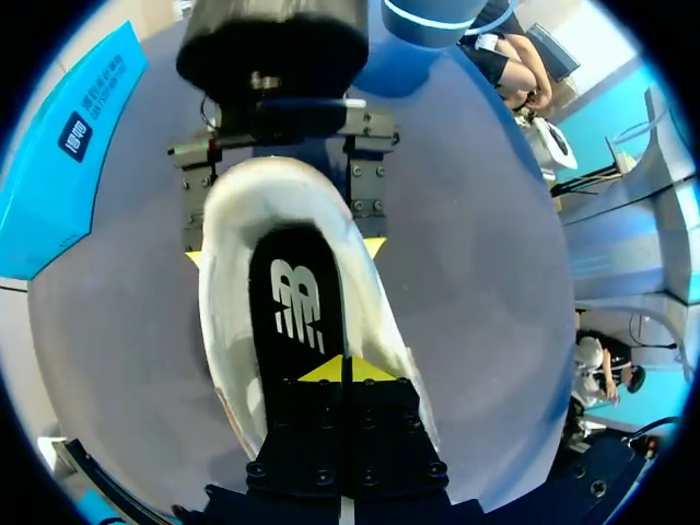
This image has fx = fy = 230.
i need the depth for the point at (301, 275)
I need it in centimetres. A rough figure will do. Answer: 14 cm, roughly.
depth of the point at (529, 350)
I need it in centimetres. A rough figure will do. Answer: Estimated at 21 cm.
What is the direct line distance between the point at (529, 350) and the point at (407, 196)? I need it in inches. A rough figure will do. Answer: Roughly 10 in.
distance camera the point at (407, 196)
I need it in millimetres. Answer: About 200 mm from the camera.
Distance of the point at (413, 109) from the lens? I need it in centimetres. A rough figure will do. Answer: I'd say 22 cm.
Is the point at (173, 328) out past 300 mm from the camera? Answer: No.
